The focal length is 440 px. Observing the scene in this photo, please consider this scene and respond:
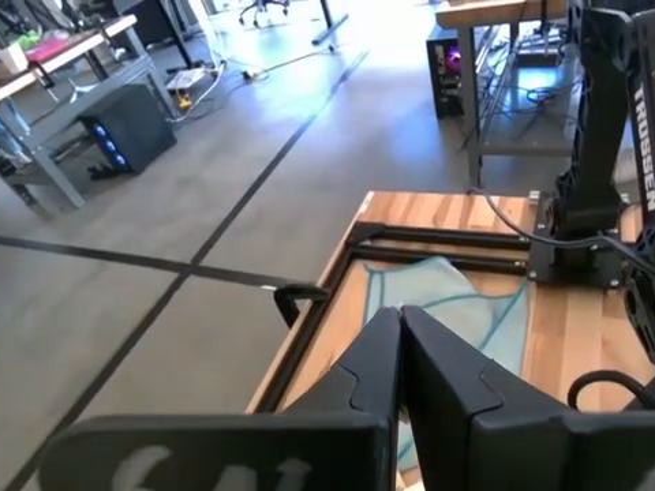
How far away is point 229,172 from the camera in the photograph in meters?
3.025

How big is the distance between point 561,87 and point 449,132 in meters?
0.665

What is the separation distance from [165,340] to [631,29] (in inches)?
80.08

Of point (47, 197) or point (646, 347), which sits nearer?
point (646, 347)

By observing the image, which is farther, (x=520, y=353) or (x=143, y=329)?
(x=143, y=329)

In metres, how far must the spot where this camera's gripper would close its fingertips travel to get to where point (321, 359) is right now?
0.579

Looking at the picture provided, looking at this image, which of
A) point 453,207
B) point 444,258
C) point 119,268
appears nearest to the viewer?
point 444,258

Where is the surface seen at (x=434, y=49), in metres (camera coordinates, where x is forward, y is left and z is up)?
(2.559, -0.631, 1.150)

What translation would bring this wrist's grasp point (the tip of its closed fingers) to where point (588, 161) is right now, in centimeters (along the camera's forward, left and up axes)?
(37.2, -27.9, 11.5)

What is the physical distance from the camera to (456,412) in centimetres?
6.3

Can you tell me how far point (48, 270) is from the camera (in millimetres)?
2731

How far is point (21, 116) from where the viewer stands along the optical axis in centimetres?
316.8

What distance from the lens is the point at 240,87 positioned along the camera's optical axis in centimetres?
416.8

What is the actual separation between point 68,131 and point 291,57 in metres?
2.136

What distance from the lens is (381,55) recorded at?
3923 millimetres

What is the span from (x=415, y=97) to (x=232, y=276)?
74.05 inches

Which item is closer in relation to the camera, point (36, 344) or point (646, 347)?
point (646, 347)

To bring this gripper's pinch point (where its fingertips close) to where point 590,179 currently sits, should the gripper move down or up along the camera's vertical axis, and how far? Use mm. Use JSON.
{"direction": "up", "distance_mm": 98}

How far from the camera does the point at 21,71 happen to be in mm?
2797

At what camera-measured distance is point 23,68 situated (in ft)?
9.244

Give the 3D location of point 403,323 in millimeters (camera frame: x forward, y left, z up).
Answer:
(94, -16, -17)

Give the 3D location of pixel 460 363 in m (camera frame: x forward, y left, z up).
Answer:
(0.073, -0.022, -0.020)

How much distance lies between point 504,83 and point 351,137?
100.2 centimetres

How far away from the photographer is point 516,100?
2.476 metres

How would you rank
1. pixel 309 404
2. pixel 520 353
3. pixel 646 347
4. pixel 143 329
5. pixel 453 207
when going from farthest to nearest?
1. pixel 143 329
2. pixel 453 207
3. pixel 520 353
4. pixel 646 347
5. pixel 309 404

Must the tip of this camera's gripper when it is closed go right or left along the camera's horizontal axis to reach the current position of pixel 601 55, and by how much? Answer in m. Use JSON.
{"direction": "right", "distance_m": 0.220}

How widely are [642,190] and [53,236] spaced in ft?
11.156
